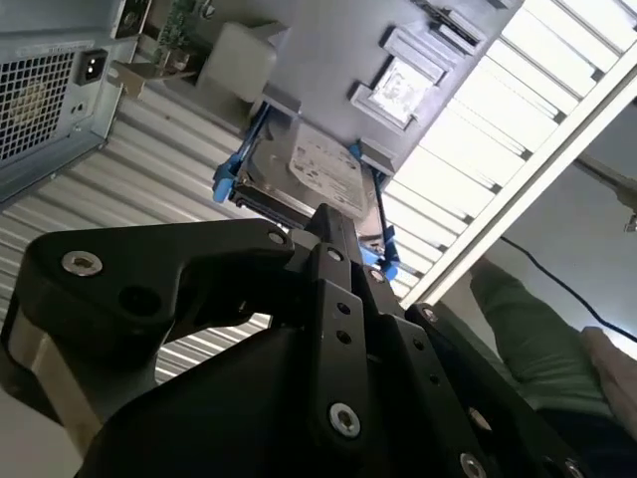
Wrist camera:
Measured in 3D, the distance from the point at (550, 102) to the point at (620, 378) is 55.6 cm.
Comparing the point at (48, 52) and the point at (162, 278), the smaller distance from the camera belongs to the point at (162, 278).
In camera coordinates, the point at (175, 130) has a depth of 35.3 cm.
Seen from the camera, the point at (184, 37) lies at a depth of 27.3 cm.
